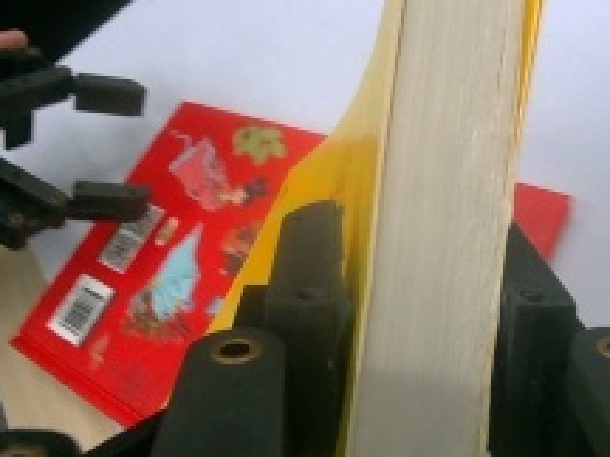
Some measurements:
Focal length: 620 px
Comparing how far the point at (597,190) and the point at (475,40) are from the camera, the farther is the point at (597,190).
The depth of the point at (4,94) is 33.0 cm.
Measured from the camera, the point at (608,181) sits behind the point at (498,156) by 18.7 cm.
